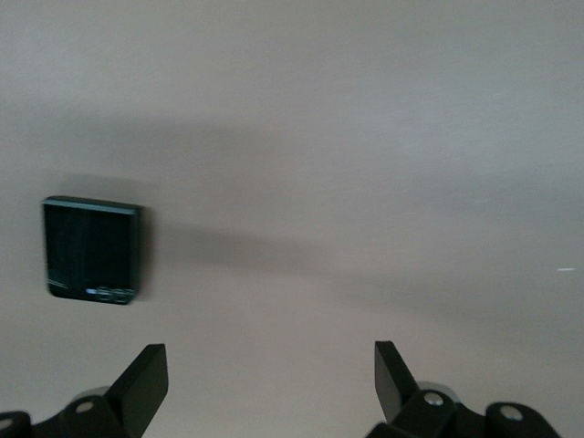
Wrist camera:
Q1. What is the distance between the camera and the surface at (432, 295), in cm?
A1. roughly 30.2 centimetres

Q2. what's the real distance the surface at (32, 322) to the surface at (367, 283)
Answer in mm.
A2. roughly 297 millimetres

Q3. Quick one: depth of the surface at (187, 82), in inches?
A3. roughly 10.3 inches

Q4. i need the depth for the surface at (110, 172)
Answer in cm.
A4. roughly 27.9 centimetres

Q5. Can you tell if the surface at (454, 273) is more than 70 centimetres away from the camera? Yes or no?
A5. no

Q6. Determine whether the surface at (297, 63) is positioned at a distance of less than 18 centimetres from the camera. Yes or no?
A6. no

